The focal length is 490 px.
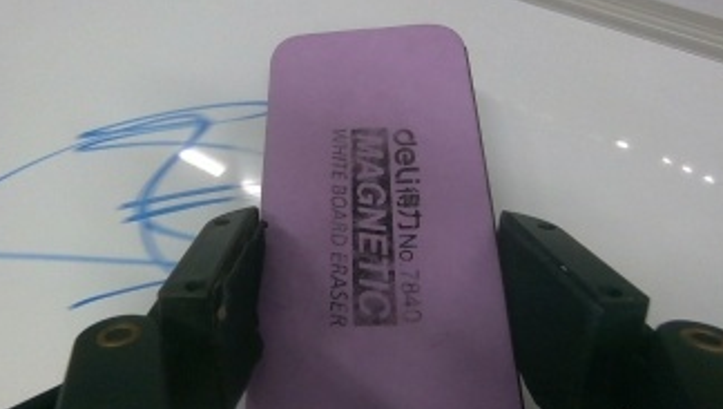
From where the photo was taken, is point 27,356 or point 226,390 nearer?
point 226,390

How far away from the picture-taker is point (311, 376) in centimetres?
7.9

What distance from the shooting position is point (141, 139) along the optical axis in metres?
0.15

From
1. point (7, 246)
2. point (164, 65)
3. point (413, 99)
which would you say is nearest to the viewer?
point (413, 99)

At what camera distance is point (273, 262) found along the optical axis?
0.09m

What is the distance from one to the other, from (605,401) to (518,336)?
0.055ft

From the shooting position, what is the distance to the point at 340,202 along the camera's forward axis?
3.59 inches

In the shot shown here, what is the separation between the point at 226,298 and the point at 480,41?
0.13 m

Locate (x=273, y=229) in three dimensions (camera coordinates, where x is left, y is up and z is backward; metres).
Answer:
(0.017, -0.005, -0.090)

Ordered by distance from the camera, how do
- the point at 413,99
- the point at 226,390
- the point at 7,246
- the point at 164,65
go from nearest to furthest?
the point at 226,390
the point at 413,99
the point at 7,246
the point at 164,65

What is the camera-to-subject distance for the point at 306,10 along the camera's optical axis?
0.17 m

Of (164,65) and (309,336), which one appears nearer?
(309,336)

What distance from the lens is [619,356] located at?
0.223 feet

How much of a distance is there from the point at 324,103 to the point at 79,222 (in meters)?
0.09

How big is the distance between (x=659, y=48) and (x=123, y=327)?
18.0 centimetres

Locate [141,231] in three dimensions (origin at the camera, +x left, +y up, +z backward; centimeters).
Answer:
(6.3, -0.8, -13.4)

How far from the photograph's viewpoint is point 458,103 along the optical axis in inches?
3.92

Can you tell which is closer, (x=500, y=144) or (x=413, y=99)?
(x=413, y=99)

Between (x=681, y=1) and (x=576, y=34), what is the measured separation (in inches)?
2.12

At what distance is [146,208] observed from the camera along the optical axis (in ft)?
0.45

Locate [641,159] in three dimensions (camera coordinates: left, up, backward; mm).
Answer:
(-82, 13, -148)

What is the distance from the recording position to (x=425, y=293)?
84 mm
